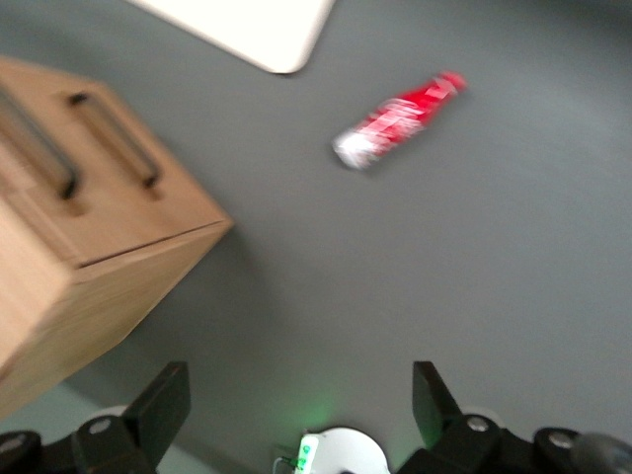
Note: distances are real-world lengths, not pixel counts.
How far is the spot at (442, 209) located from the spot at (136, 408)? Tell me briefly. Just about 54.3 centimeters.
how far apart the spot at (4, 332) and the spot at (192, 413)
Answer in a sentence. It comes to 48.1 centimeters.
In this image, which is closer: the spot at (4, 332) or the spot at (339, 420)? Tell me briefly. the spot at (4, 332)
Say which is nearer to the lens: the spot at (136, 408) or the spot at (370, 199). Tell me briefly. The spot at (136, 408).
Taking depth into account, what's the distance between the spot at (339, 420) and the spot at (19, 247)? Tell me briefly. Somewhere around 58.4 centimeters.
